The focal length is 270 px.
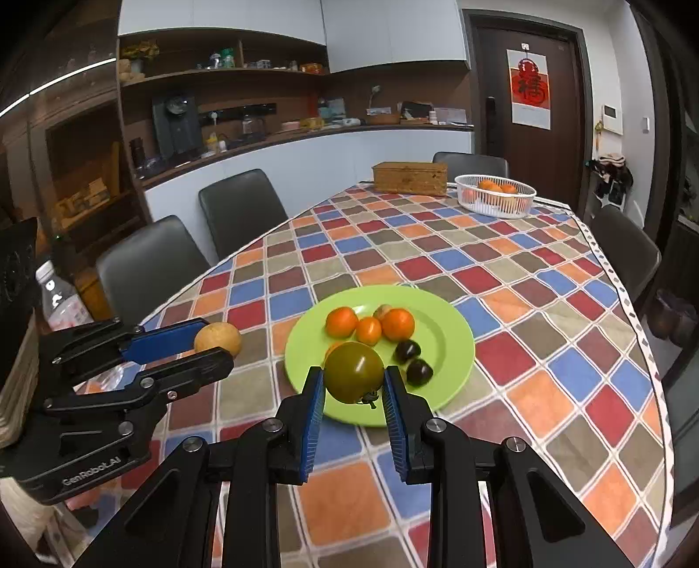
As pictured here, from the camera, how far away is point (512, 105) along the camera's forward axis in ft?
4.94

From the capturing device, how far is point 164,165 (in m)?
0.82

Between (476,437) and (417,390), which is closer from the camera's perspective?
(476,437)

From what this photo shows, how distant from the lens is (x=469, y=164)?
105.8cm

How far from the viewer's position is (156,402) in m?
0.09

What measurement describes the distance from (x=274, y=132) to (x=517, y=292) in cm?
192.8

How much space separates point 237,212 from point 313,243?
2.080 feet

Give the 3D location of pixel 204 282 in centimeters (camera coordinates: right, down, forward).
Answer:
(-31.3, -0.8, 52.8)

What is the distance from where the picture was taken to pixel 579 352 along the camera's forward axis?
253 millimetres

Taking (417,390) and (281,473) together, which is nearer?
(281,473)

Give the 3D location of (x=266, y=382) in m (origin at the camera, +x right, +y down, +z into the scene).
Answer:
(-0.098, 0.114, 0.290)

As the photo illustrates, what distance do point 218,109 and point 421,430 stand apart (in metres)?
1.86

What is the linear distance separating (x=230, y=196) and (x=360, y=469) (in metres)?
1.12

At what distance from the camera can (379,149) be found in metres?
1.83

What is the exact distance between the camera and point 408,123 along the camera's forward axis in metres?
1.70

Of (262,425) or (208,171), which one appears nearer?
(262,425)

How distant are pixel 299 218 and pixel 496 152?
1.91 metres

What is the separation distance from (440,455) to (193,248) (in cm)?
97.2

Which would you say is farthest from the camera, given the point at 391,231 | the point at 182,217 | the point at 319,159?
the point at 319,159

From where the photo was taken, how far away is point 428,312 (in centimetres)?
34.3

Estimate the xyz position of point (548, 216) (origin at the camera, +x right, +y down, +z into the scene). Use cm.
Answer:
(61.9, -22.4, 66.4)

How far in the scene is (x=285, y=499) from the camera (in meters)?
0.17

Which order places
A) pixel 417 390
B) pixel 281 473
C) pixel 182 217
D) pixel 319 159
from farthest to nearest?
pixel 319 159, pixel 182 217, pixel 417 390, pixel 281 473
